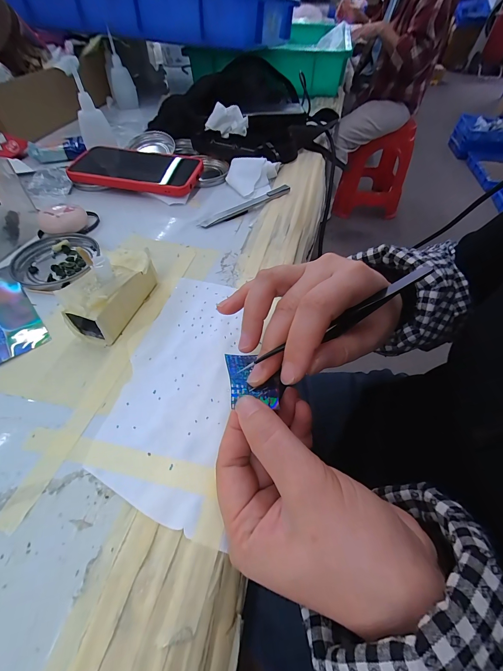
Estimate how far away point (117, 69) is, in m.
0.551
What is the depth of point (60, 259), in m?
0.279
